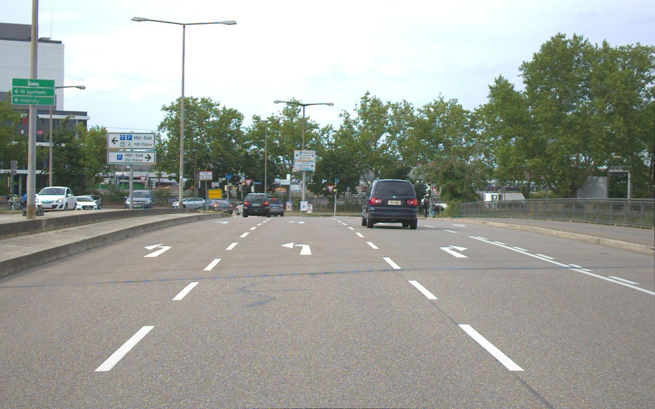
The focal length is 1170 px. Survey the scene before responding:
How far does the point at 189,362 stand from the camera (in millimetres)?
10093

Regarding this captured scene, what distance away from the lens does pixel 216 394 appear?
8599mm

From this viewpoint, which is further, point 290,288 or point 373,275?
point 373,275

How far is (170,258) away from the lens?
2316cm

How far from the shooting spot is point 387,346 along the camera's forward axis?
1114cm

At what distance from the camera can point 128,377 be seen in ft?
30.3

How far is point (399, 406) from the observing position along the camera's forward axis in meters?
8.17

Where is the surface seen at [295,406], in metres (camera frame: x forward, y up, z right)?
(8.11, -1.42, -0.21)

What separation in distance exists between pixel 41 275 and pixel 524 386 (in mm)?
12079

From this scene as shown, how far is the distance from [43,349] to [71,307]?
3.55 meters

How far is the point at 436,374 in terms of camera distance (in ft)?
31.0

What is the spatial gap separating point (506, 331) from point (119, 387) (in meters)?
4.73

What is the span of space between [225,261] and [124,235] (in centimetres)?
854

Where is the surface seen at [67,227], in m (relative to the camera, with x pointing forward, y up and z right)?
(28.99, -0.67, -6.40)

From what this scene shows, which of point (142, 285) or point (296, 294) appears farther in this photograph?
point (142, 285)

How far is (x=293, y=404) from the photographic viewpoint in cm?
810

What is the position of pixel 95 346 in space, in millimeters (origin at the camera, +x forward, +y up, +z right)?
(11035, -1367, -2172)

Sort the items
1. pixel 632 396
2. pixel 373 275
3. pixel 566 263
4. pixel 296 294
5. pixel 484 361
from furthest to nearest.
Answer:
1. pixel 566 263
2. pixel 373 275
3. pixel 296 294
4. pixel 484 361
5. pixel 632 396

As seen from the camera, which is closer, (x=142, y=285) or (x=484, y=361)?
(x=484, y=361)

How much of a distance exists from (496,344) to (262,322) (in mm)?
2860

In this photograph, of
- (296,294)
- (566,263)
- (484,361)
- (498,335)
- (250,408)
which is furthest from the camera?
(566,263)

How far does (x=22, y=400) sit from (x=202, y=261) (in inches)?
542

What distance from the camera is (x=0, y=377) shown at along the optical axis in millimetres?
9279
